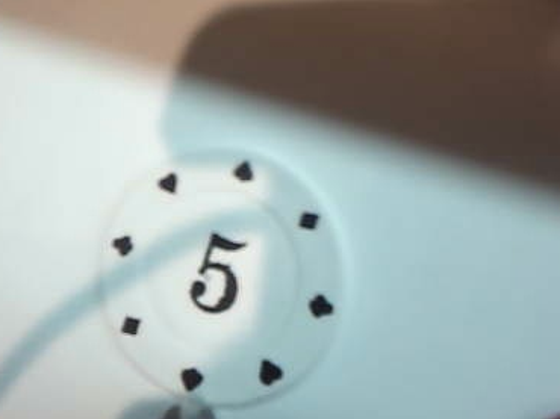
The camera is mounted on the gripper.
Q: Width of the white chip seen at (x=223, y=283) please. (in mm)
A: 38
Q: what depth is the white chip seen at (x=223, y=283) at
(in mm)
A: 106
